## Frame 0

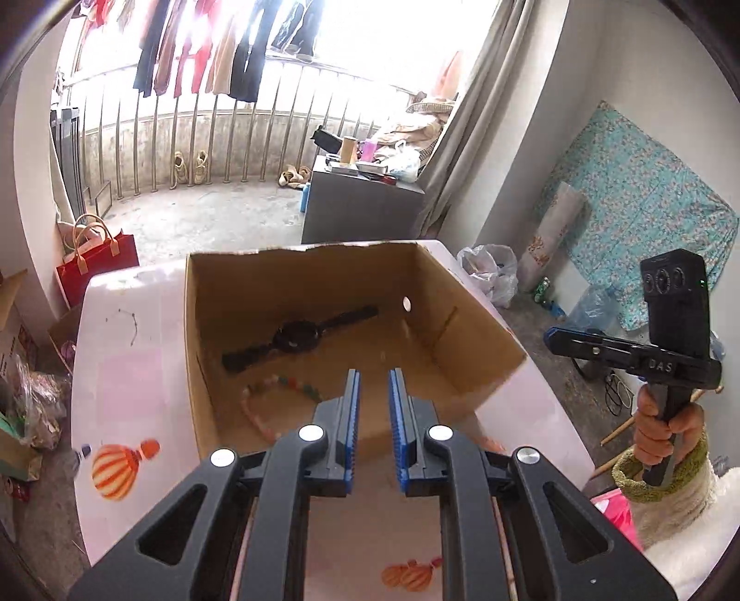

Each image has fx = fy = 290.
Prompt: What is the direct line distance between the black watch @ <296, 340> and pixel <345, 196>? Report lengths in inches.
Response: About 42.4 inches

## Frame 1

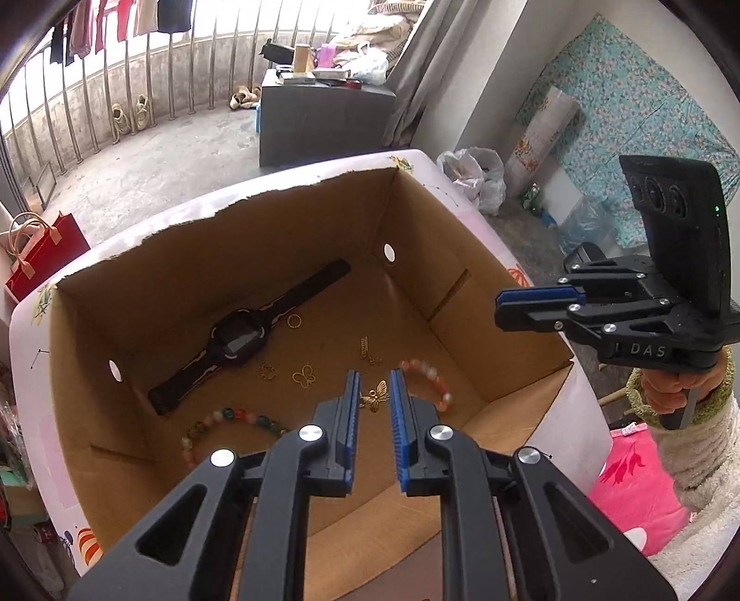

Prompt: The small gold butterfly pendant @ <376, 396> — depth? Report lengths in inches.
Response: About 9.1 inches

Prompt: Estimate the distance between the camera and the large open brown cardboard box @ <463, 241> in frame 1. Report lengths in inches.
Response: About 8.2 inches

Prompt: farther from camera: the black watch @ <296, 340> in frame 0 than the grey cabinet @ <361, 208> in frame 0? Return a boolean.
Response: False

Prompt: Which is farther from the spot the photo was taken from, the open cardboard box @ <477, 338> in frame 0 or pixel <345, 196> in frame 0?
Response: Pixel <345, 196> in frame 0

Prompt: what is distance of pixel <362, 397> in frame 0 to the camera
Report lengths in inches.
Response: About 11.9 inches

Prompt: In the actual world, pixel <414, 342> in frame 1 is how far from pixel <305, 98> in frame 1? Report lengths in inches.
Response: About 45.0 inches

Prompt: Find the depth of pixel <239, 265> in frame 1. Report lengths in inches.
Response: About 8.2 inches

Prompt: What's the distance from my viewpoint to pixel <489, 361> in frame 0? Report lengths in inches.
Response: About 11.7 inches

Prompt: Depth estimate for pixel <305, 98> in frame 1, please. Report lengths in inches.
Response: About 35.6 inches

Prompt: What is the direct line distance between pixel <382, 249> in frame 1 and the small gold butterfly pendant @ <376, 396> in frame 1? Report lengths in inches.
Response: About 5.9 inches

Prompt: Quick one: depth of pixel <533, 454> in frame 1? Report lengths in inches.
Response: About 2.6 inches

